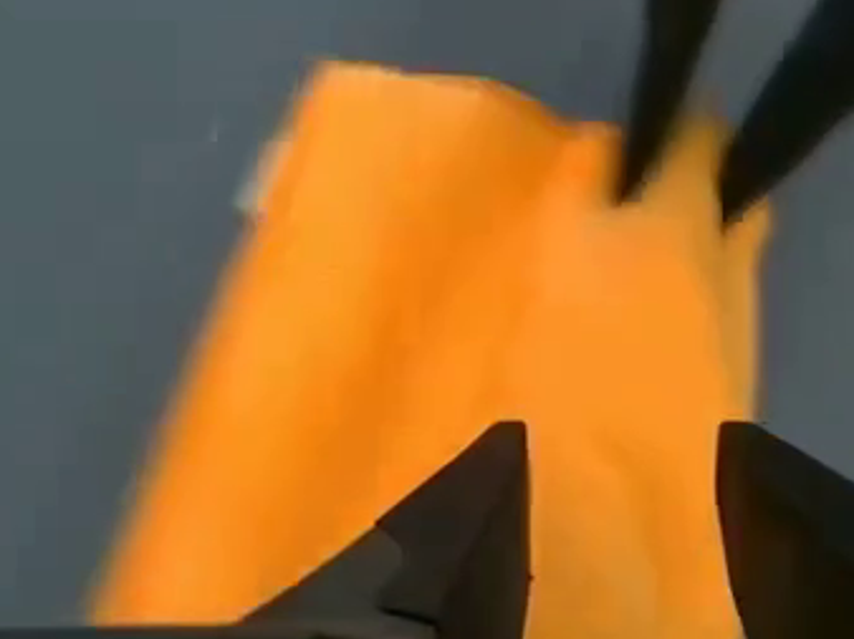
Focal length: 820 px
Left or right of the claw is the cloth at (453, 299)? left
how far till the fingertips are even with the cloth
Answer in mm. 77
